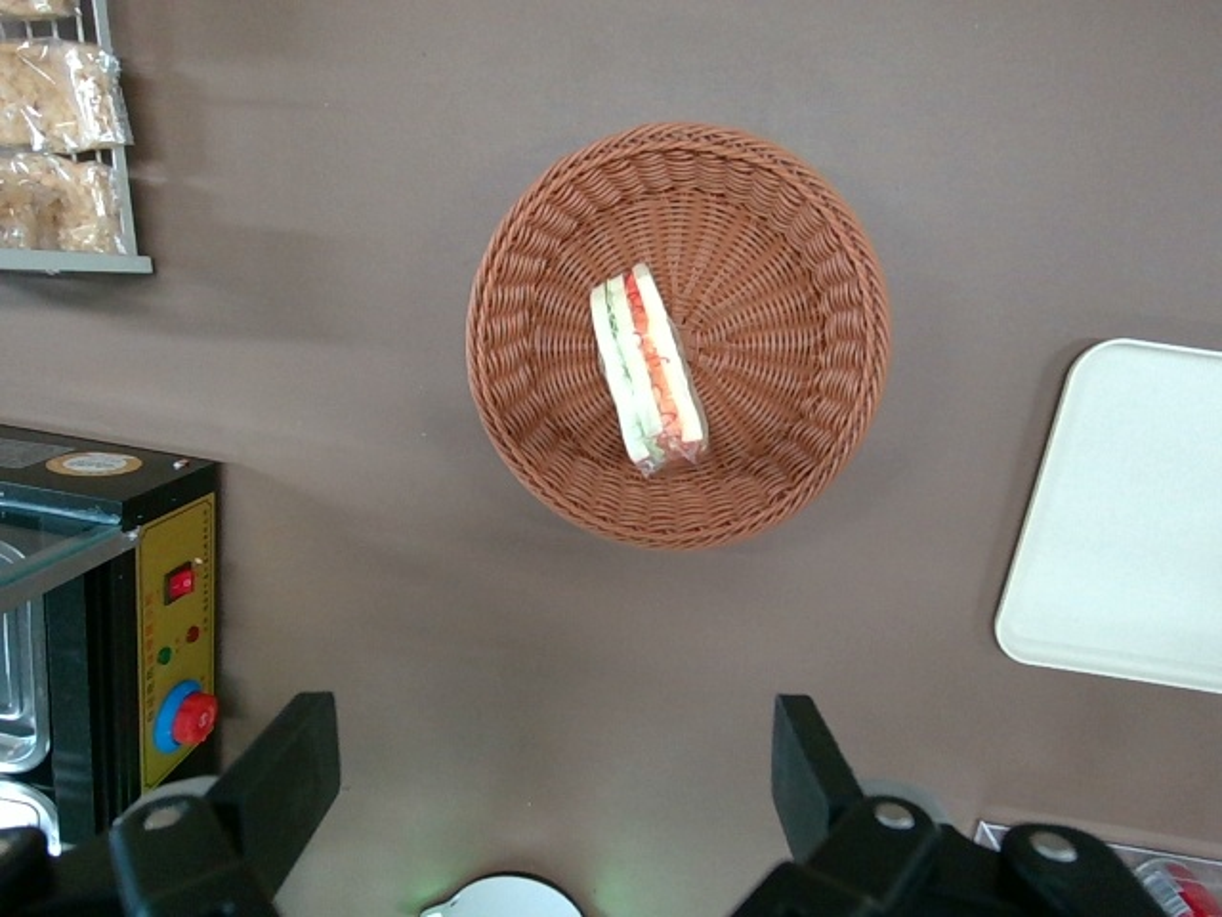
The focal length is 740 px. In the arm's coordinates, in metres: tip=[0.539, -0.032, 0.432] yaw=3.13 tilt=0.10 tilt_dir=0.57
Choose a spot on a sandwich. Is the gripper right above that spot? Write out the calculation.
Sandwich: at (644, 371)
Spot straight below the gripper: (636, 442)
Error right in the picture ≈ 0.004 m
Error up in the picture ≈ 0.042 m
Picture right, in the arm's axes = (cos(yaw), sin(yaw)) = (cos(3.13), sin(3.13)) = (-1.000, 0.012)
Picture up, in the arm's axes = (-sin(yaw), cos(yaw)) = (-0.012, -1.000)
Move = error right · picture right + error up · picture up = 0.004 · (-1.000, 0.012) + 0.042 · (-0.012, -1.000) = (-0.005, -0.042) m
New position = tip + move = (0.539, -0.032) + (-0.005, -0.042) = (0.534, -0.074) m
Distance to move = √((-0.005)² + (-0.042)²) = 0.042 m
Lined up (within 0.02 m)? 0.042 ≥ 0.02, so no
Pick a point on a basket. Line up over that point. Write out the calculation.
Basket: at (821, 268)
Spot straight below the gripper: (636, 442)
Error right in the picture ≈ 0.127 m
Error up in the picture ≈ 0.108 m
Picture right, in the arm's axes = (cos(yaw), sin(yaw)) = (cos(3.13), sin(3.13)) = (-1.000, 0.012)
Picture up, in the arm's axes = (-sin(yaw), cos(yaw)) = (-0.012, -1.000)
Move = error right · picture right + error up · picture up = 0.127 · (-1.000, 0.012) + 0.108 · (-0.012, -1.000) = (-0.128, -0.106) m
New position = tip + move = (0.539, -0.032) + (-0.128, -0.106) = (0.411, -0.138) m
Distance to move = √((-0.128)² + (-0.106)²) = 0.166 m
Already lined up (within 0.02 m)? 0.166 ≥ 0.02, so no
